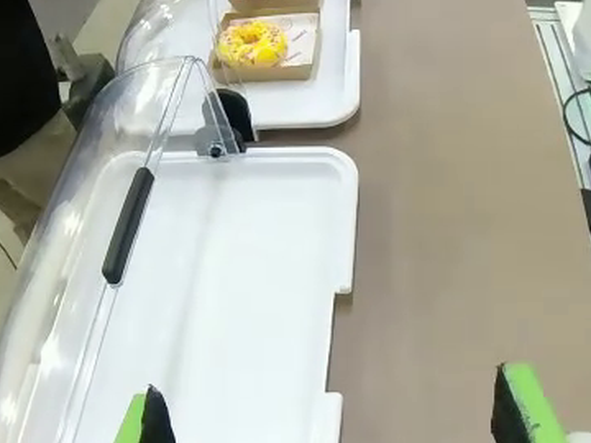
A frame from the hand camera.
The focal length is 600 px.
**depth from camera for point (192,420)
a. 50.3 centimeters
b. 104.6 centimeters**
a. 50.3 centimeters

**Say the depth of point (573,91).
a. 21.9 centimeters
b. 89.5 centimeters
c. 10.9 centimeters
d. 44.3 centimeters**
b. 89.5 centimeters

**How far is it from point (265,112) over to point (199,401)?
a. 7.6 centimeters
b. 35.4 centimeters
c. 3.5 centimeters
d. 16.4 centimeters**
b. 35.4 centimeters

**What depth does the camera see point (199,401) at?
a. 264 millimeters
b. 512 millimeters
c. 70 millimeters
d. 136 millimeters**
b. 512 millimeters

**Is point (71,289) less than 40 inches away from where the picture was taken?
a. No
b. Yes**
b. Yes

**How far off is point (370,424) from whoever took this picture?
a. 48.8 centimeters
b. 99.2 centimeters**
a. 48.8 centimeters

